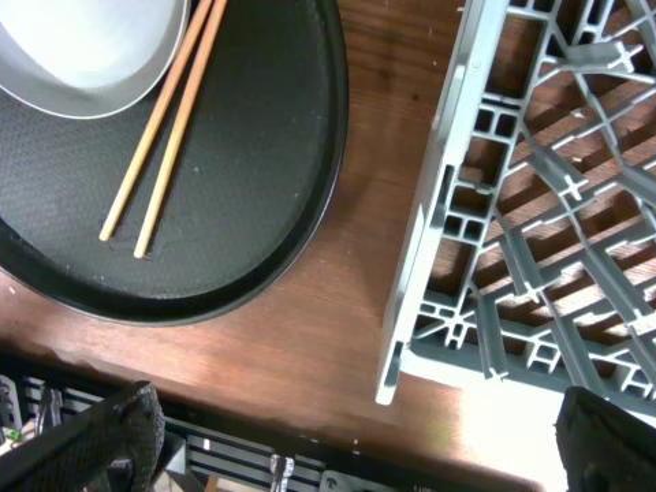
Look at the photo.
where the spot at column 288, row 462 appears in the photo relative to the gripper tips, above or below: Below.
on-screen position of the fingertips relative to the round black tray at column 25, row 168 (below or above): Below.
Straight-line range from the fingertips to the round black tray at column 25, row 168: 38.0 cm.
